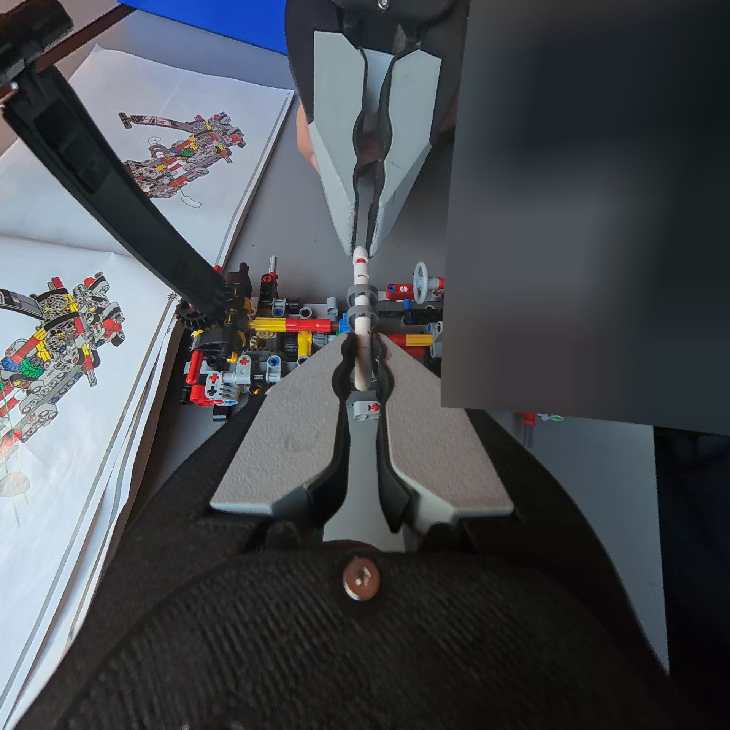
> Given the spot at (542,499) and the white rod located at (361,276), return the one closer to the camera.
the spot at (542,499)
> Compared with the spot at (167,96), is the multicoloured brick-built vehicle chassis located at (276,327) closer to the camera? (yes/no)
yes
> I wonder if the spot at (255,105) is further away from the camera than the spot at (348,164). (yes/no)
yes
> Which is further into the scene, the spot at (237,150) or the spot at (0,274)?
the spot at (237,150)
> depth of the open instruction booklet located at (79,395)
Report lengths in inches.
6.3 inches
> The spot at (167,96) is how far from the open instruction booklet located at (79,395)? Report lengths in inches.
11.8 inches
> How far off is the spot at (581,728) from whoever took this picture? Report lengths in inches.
1.4 inches
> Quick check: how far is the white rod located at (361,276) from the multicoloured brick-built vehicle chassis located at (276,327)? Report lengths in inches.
2.1 inches
